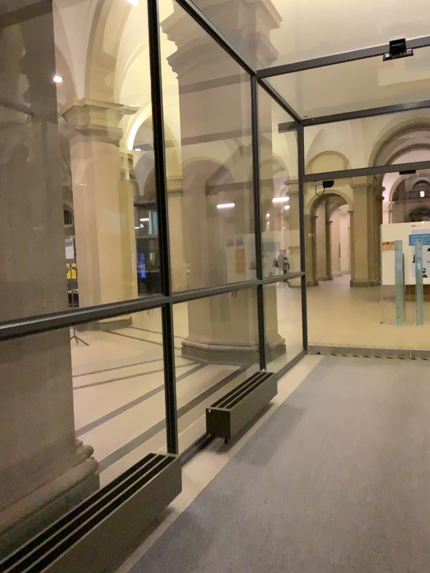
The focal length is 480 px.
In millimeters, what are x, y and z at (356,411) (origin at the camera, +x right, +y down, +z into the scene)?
(1220, 1131, 4105)

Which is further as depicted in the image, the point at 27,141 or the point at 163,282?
the point at 163,282

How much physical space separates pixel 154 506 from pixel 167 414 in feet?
1.99

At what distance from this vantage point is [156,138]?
3.01 meters

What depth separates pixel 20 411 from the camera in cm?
245

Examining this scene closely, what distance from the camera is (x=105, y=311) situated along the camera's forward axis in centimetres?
250

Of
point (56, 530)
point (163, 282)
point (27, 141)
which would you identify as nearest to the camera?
point (56, 530)

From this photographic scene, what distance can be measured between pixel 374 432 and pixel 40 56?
3396 millimetres

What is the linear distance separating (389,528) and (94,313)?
6.04ft

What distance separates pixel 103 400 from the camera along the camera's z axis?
4.62m

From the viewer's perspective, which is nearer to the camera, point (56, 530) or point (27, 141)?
point (56, 530)

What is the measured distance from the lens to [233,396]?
385cm

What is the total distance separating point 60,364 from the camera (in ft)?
8.87

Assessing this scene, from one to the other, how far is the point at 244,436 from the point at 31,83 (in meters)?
2.82

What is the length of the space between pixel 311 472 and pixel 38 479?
1.63m

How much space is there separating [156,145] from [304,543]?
2.37 metres

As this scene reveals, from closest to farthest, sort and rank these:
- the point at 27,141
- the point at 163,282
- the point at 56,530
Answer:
the point at 56,530 → the point at 27,141 → the point at 163,282

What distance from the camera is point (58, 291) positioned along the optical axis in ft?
9.02

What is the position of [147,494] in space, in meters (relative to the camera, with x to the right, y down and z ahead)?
(-0.33, 1.07, 2.38)

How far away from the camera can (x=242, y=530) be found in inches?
95.4

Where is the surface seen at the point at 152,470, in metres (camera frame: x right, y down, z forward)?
(-0.33, 1.01, 2.53)

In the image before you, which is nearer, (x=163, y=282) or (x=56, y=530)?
(x=56, y=530)

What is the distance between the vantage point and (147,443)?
3.61 m
